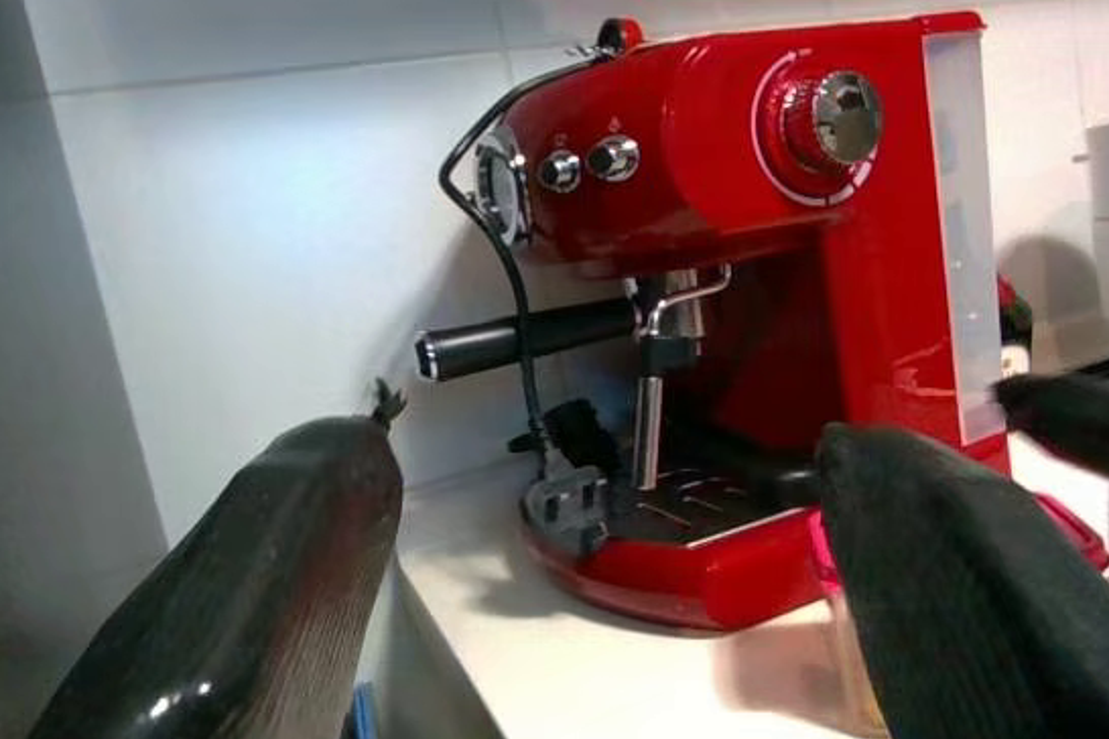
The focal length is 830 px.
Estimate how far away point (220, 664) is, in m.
0.059
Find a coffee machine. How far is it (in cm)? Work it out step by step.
Location: (776, 187)
Edge pixels: (690, 37), (726, 628)
Apparent size = sqrt((726 - 690)^2 + (628 - 37)^2) = 592 px
Physical size: about 28.2 cm
Depth = focal length * physical size / apparent size = 830 * 28.2 / 592 = 39.5 cm
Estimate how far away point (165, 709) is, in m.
0.057
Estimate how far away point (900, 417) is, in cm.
43.9
